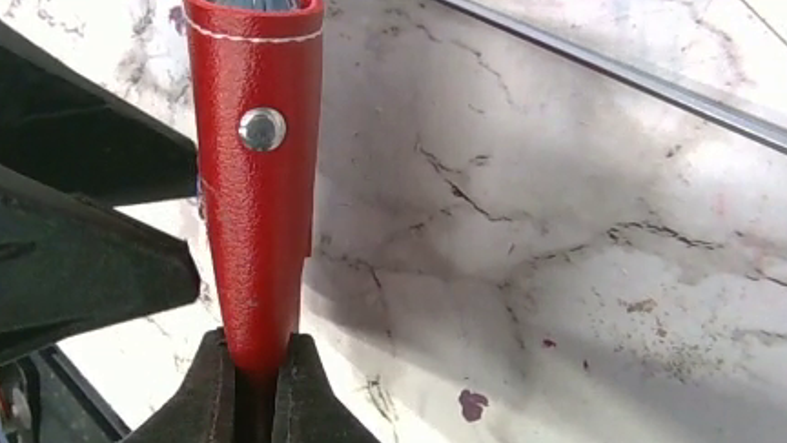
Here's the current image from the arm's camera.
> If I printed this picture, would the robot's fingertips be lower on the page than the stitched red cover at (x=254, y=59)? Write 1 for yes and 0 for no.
1
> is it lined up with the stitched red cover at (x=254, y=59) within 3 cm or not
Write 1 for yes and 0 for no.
0
